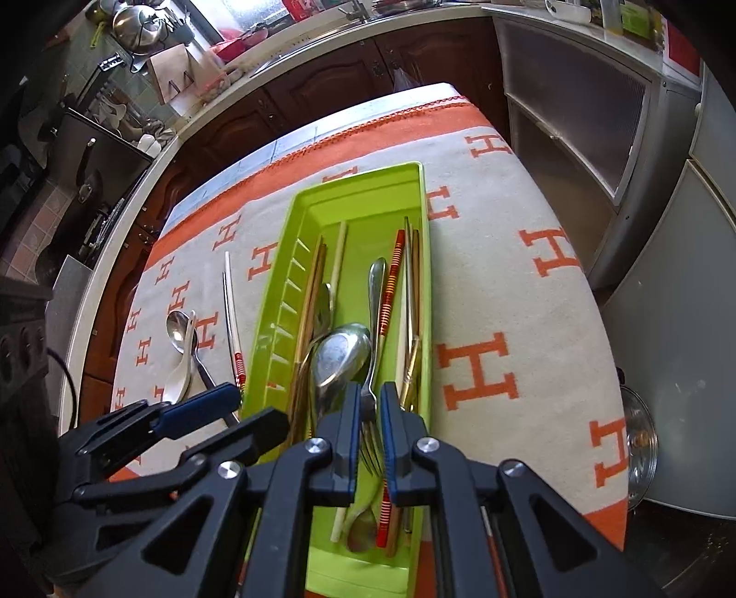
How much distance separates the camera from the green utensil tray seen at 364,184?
22.3 cm
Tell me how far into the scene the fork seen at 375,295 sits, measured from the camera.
20.5 cm
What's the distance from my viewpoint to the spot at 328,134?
37.4 cm
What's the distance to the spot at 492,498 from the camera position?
6.3 cm
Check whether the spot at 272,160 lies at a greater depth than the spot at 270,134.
No
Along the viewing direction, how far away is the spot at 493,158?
23.2 cm
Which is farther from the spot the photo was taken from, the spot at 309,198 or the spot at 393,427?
The spot at 309,198
